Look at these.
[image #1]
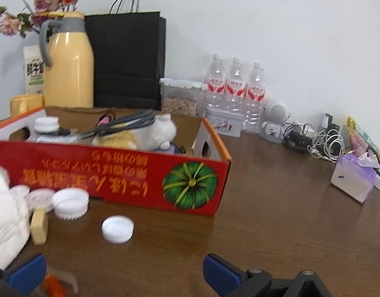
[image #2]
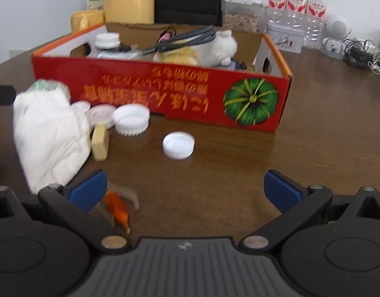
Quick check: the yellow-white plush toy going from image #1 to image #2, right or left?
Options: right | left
right
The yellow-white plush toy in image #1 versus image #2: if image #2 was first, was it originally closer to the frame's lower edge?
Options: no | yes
no
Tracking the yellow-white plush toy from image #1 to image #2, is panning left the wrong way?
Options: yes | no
yes
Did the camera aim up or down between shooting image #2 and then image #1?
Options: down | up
up
